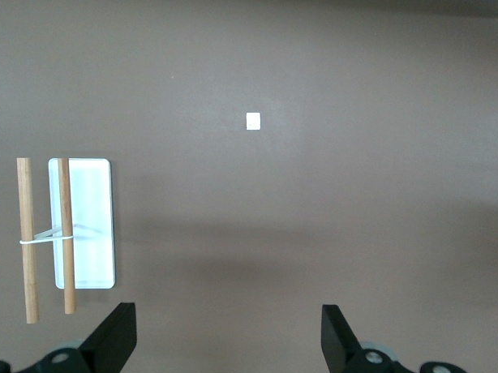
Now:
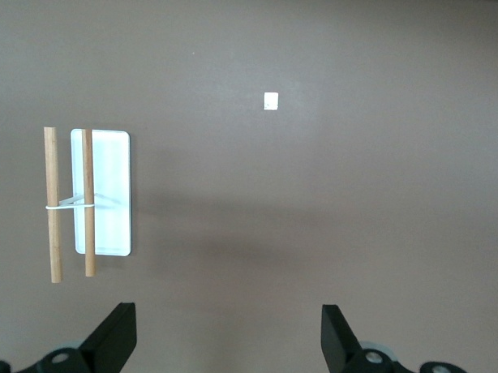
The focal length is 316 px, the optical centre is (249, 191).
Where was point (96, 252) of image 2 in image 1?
[77, 286]
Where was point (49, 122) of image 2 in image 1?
[25, 153]
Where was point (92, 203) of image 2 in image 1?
[70, 235]
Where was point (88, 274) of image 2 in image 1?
[67, 311]
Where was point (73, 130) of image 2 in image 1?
[50, 160]
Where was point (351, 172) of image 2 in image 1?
[338, 188]
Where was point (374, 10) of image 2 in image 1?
[349, 29]
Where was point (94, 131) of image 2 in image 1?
[72, 160]
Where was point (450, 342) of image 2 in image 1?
[454, 359]
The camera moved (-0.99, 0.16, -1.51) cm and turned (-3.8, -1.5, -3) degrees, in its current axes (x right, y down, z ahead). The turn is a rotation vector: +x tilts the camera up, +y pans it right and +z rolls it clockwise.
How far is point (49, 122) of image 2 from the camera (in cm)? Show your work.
In image 1: (25, 153)
Lens distortion: small
Corrected for the turn = (25, 153) rotated by (3.8, 1.5, 3) degrees = (38, 121)
Parallax in x = 38 − 49 = -11 px
Pixels from centre = 38 − 249 = -211 px
Depth = (focal length × move right − pixels from centre × move ahead) / parallax = (316 × (-0.99) − (-211) × (-1.51)) / (-11) = (-312.84 − 318.61) / (-11) = -631.45 / (-11) = 57.4 cm
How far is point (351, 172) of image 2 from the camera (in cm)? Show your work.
In image 1: (338, 188)
Lens distortion: small
Corrected for the turn = (338, 188) rotated by (3.8, 1.5, 3) degrees = (348, 172)
Parallax in x = 348 − 351 = -3 px, too small to triangulate
Estimated depth ≈ 59.1 cm
